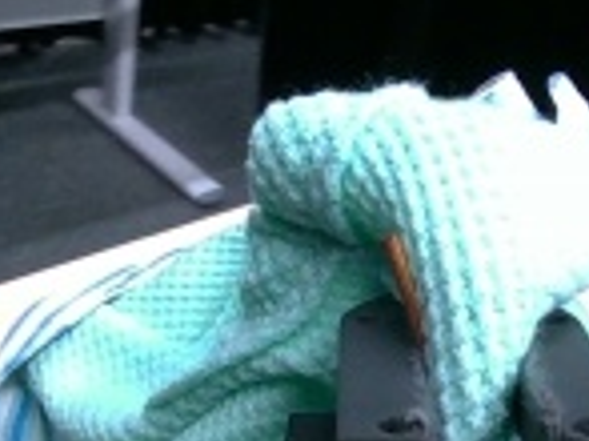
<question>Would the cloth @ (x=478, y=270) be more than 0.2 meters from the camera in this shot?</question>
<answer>Nope</answer>
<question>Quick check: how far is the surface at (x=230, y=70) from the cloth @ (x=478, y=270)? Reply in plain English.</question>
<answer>Somewhere around 2.42 meters.</answer>
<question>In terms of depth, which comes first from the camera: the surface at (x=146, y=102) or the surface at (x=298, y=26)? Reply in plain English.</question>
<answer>The surface at (x=298, y=26) is nearer the lens.</answer>
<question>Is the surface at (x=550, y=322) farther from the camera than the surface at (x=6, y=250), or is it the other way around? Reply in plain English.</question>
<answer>That's the surface at (x=6, y=250).</answer>
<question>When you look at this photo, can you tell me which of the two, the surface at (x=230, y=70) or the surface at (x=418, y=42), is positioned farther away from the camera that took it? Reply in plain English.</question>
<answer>Probably the surface at (x=230, y=70).</answer>
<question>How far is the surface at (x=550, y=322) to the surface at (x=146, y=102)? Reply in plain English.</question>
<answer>The distance is about 2.20 meters.</answer>
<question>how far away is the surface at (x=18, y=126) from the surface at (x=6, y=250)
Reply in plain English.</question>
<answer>roughly 0.46 meters</answer>
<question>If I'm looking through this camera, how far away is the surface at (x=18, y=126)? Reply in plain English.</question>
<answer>Its depth is about 2.01 meters.</answer>
